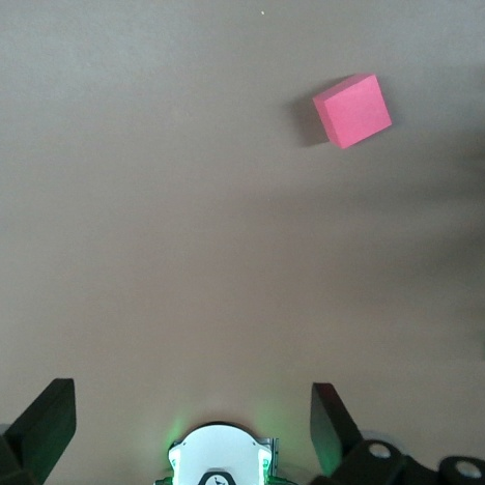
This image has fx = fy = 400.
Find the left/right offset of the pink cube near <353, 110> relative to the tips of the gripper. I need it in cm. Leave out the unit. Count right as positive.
16

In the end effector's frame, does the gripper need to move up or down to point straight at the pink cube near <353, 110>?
up

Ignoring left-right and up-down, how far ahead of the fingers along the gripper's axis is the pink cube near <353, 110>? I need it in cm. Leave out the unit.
29

